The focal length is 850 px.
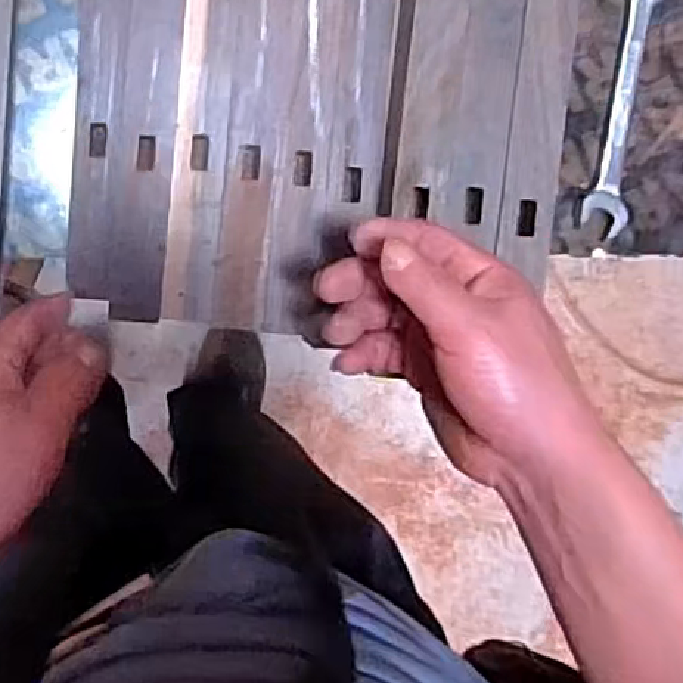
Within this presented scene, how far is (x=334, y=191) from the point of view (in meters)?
0.489

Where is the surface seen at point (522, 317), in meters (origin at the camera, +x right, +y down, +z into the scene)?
(0.074, -0.013, 0.387)

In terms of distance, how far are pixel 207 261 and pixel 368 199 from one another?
9.9cm

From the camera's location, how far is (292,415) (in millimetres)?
1311

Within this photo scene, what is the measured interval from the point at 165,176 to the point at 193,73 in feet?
0.196

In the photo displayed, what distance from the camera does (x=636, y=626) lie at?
0.381 metres

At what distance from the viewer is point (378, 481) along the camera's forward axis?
53.86 inches

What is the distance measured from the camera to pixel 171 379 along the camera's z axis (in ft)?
4.168

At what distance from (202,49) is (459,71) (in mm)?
140

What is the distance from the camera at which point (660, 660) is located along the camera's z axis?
37.9cm

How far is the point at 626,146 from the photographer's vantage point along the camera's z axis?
0.586 metres

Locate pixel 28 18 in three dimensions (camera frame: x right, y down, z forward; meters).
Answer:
(-0.191, -0.198, 0.478)

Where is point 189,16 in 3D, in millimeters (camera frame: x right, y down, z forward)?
(-85, -181, 450)

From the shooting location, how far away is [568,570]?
39.3cm

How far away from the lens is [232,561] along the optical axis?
407mm
